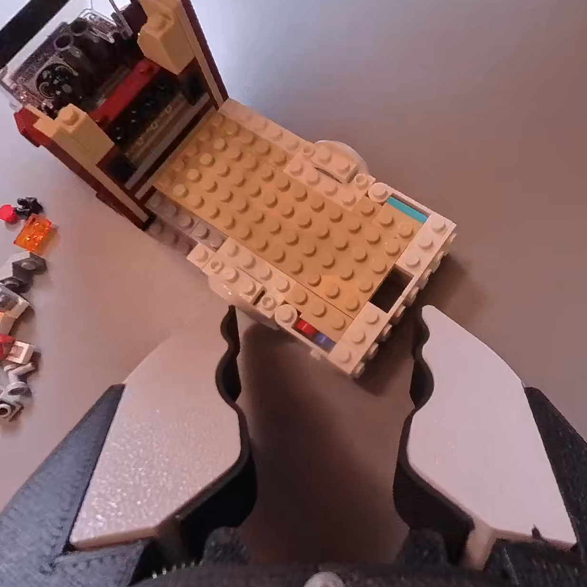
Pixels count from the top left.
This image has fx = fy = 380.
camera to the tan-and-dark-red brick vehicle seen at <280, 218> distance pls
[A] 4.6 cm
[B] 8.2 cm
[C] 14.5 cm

C

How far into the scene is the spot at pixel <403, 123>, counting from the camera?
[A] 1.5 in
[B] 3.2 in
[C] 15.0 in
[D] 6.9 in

D

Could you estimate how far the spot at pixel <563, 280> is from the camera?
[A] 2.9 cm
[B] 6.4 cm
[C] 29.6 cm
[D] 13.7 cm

D

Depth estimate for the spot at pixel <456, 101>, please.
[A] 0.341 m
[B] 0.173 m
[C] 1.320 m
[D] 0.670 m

B

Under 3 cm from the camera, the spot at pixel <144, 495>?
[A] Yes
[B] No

B

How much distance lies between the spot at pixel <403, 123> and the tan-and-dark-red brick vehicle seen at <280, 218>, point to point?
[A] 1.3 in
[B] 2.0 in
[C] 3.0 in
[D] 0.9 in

C

